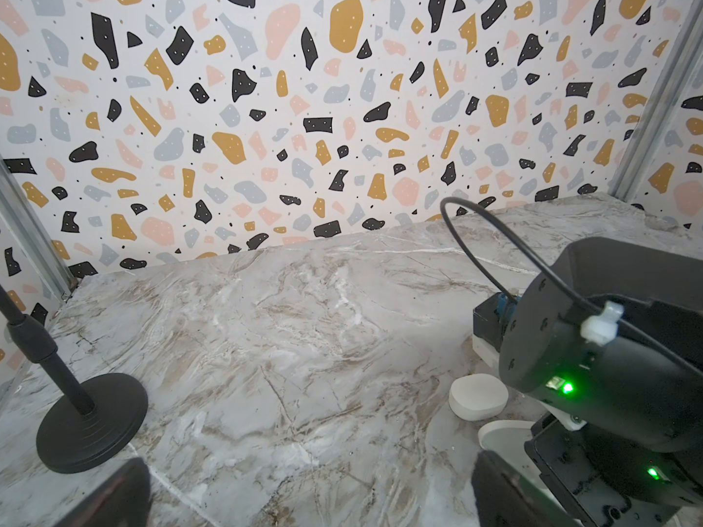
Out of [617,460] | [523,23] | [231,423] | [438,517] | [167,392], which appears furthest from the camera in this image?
[523,23]

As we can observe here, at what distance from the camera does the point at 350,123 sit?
0.612 meters

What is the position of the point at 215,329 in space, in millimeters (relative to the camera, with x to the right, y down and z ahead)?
(-206, 93, 464)

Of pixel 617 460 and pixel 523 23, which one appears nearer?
pixel 617 460

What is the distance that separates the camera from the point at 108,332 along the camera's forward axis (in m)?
0.455

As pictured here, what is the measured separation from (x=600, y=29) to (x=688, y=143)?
275mm

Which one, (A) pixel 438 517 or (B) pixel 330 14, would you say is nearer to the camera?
(A) pixel 438 517

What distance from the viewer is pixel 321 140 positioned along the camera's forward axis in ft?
2.003

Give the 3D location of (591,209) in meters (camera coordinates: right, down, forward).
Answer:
(0.487, -0.099, 0.757)

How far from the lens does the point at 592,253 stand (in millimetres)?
146

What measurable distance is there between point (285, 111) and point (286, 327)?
0.345 metres

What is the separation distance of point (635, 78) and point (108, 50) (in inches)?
36.17

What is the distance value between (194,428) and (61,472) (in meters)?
0.137

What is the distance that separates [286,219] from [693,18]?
77.9 cm

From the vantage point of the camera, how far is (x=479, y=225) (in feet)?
2.332

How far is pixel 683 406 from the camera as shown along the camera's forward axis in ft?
0.427

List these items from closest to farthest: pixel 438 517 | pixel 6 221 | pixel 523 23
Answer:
pixel 438 517 → pixel 6 221 → pixel 523 23

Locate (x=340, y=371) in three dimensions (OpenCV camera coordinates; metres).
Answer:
(-0.016, 0.129, 0.409)

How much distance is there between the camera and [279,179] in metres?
0.621

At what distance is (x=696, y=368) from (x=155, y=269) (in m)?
0.677

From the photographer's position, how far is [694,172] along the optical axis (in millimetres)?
727

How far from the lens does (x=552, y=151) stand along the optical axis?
75.7cm

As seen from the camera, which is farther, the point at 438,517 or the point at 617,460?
the point at 438,517
